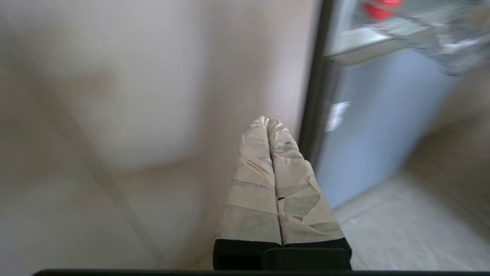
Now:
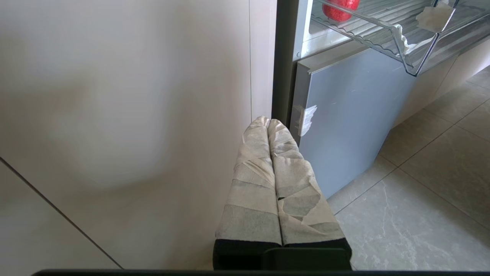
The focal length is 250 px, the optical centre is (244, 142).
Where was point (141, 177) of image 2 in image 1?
[174, 157]
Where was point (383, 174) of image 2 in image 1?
[409, 182]
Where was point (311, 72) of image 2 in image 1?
[341, 68]
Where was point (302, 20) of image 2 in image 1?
[337, 16]
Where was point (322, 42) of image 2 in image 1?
[358, 40]
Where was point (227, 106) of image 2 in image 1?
[259, 97]
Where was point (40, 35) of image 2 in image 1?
[105, 17]
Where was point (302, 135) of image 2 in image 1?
[331, 130]
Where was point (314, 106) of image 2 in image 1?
[347, 102]
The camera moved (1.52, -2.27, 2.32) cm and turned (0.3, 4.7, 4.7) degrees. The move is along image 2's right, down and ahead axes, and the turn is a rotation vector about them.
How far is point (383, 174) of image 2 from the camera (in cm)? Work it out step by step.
In image 1: (409, 182)
Lens distortion: small
Corrected for the turn = (409, 182) rotated by (-0.3, -4.7, -4.7) degrees = (384, 169)
Disparity in y = 169 - 174 = -5 px, too small to triangulate
Depth ~ 127.5 cm
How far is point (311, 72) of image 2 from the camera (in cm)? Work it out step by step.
In image 1: (341, 68)
Lens distortion: small
Corrected for the turn = (341, 68) rotated by (-0.3, -4.7, -4.7) degrees = (312, 65)
Disparity in y = 65 - 72 = -7 px, too small to triangulate
Depth ~ 53.8 cm
